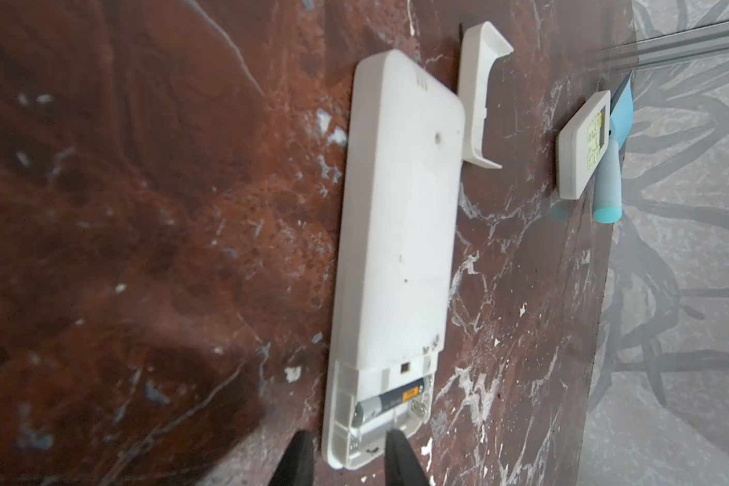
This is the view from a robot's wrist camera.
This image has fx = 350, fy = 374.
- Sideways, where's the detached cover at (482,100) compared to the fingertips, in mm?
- Right by 66 millimetres.
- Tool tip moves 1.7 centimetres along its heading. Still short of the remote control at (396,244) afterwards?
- Yes.
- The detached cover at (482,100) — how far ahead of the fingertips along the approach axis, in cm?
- 11.8 centimetres.
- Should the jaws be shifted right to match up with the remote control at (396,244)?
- Yes.
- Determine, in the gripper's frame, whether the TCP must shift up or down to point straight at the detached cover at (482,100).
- Up.
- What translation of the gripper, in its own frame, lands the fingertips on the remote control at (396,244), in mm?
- Right by 16 millimetres, up by 40 millimetres, forward by 38 millimetres.
